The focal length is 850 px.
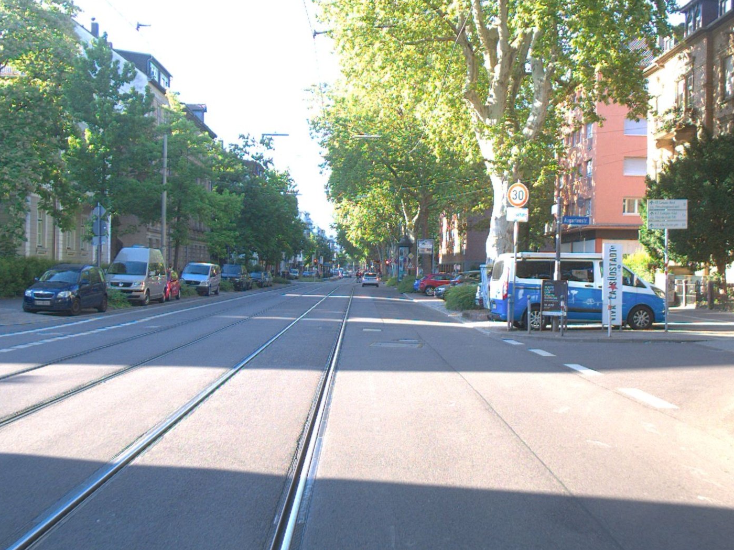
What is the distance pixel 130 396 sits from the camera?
10.1m

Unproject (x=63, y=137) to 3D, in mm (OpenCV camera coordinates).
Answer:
(-13478, -5837, 37854)

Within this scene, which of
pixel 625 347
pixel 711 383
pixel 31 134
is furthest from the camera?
pixel 31 134

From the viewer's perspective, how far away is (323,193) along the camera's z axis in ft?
242

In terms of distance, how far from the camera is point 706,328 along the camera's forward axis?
22677 millimetres

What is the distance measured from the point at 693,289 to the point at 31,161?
99.8ft

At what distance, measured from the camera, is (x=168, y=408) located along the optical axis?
9.32 metres

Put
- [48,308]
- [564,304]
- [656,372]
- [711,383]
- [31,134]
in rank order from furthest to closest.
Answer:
[31,134] > [48,308] > [564,304] > [656,372] > [711,383]

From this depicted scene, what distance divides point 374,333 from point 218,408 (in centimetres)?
1185

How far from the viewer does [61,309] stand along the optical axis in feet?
89.6

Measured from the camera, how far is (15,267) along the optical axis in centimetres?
3535

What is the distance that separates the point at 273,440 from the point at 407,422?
153cm

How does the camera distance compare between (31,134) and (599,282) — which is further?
(31,134)

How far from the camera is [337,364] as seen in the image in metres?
13.9

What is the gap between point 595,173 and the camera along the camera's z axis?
6191 cm

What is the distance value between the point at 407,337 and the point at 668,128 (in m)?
29.2

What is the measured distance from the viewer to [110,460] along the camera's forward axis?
677cm

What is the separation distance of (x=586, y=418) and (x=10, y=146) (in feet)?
103

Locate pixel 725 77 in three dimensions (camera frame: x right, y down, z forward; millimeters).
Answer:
(17328, -9097, 40537)

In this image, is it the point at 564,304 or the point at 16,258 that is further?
the point at 16,258

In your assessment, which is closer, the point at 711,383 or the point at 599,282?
the point at 711,383

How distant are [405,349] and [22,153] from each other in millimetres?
23684

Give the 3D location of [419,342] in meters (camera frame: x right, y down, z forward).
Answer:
(1.16, 1.43, 18.64)
